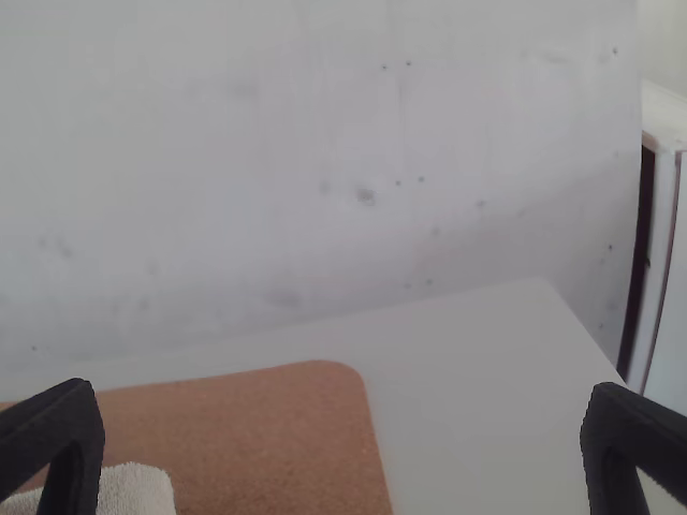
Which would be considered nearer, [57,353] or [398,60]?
[398,60]

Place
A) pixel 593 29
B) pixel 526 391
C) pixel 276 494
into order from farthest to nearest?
pixel 593 29 > pixel 526 391 > pixel 276 494

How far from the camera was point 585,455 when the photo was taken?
0.321ft

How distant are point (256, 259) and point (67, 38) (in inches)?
16.35

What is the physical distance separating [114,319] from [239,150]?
327mm

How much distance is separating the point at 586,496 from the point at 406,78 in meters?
0.560

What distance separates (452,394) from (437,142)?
0.434 metres

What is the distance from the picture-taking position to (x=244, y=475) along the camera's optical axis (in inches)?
13.81

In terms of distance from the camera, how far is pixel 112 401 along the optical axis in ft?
1.393

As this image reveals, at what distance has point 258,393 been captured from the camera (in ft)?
1.373

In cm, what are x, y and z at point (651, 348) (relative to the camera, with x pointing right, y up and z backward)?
(53.1, -13.8, -91.7)

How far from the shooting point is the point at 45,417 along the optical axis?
0.077m

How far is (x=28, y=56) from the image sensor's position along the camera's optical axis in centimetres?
61.7

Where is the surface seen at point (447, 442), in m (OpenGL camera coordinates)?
(0.063, -0.113, -0.371)

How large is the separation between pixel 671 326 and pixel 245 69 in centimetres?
76.7

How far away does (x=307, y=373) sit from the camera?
16.96 inches

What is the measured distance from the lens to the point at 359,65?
697 millimetres

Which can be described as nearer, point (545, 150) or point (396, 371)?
point (396, 371)

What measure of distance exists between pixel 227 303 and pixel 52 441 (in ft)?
2.538

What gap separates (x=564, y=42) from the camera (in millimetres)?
701

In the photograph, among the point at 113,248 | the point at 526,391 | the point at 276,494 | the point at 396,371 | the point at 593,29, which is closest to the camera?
the point at 276,494

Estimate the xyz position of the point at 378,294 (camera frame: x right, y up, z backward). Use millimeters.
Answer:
(39, -35, -865)
